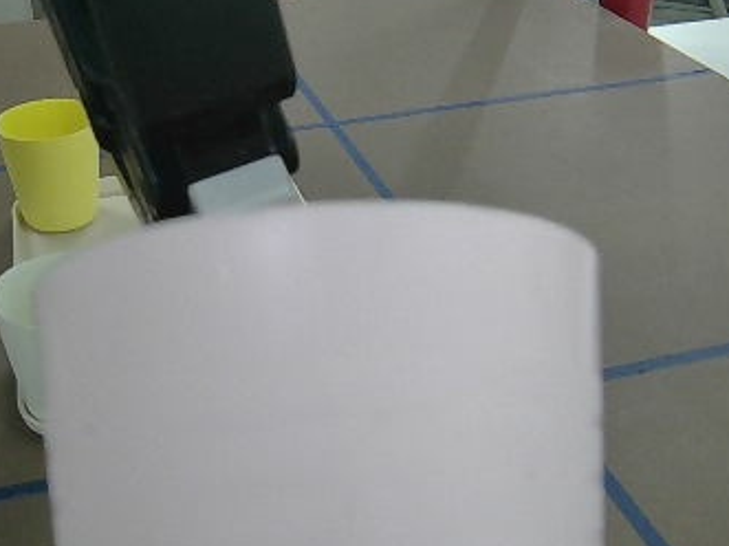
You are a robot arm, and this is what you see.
<question>Quick one: depth of the spot at (481, 269)?
A) 29.6 cm
B) 15.1 cm</question>
<answer>B</answer>
<question>Tell me the distance from the camera to the spot at (113, 351).
A) 47.5 cm
B) 14.8 cm
C) 26.6 cm</question>
<answer>B</answer>
<question>Roughly how far is the spot at (113, 351) from the spot at (443, 40) in the actual scene?
A) 215.8 cm
B) 457.2 cm
C) 48.1 cm
D) 101.9 cm</question>
<answer>D</answer>
<question>Give me the range from the camera to the spot at (443, 40).
A) 77.5 cm
B) 112.4 cm</question>
<answer>B</answer>
<question>The spot at (91, 97) is how far from the camera?
A) 11.9 cm
B) 23.0 cm</question>
<answer>B</answer>
<question>Pick the farther one: the spot at (474, 320) or the spot at (571, 155).
A) the spot at (571, 155)
B) the spot at (474, 320)</question>
<answer>A</answer>
<question>From this vantage point, how far off is the spot at (146, 278)?
A) 14.5 cm
B) 30.9 cm</question>
<answer>A</answer>
